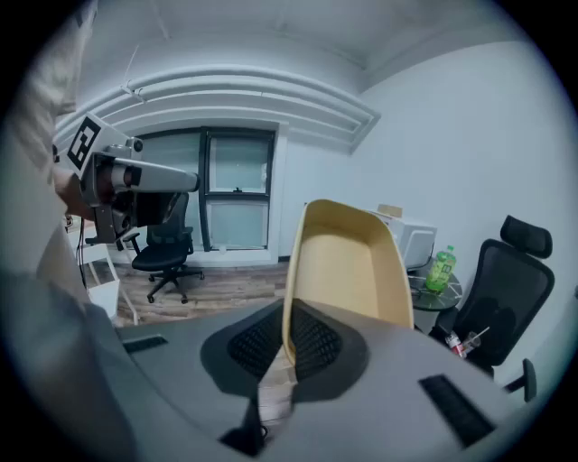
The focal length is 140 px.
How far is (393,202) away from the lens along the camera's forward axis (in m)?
1.147

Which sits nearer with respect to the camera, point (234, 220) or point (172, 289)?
point (172, 289)

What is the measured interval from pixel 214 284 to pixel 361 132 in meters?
2.603

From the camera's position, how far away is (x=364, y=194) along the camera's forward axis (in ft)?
4.994

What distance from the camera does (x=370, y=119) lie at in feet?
4.095

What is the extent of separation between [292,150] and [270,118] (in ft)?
1.515

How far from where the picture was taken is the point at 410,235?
47.7cm

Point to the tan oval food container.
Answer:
[347, 261]

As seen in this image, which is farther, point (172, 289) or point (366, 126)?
point (366, 126)

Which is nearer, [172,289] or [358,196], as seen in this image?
[172,289]

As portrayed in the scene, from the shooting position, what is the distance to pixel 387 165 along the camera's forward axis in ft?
3.804

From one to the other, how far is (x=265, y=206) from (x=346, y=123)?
1.634 m

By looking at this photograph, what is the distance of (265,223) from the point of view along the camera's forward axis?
199.4 centimetres

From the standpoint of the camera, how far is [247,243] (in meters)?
2.023

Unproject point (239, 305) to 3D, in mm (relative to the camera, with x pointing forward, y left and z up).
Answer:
(1150, 475, -704)

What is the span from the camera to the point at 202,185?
1.540 meters

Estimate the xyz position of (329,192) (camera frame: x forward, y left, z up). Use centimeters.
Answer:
(179.0, -53.5, 52.7)

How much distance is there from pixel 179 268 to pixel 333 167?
2423mm
